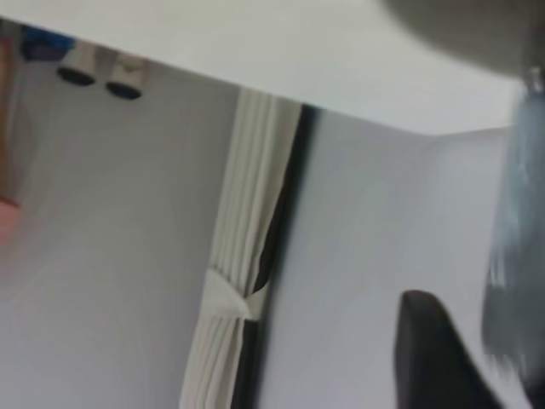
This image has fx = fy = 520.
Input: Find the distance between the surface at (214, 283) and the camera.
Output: About 123.0 cm.
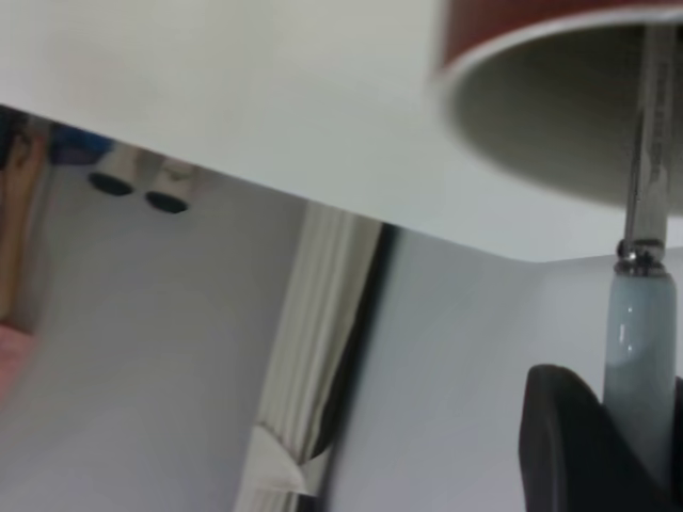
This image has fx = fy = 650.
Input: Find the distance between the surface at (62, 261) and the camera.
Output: About 139.5 cm.
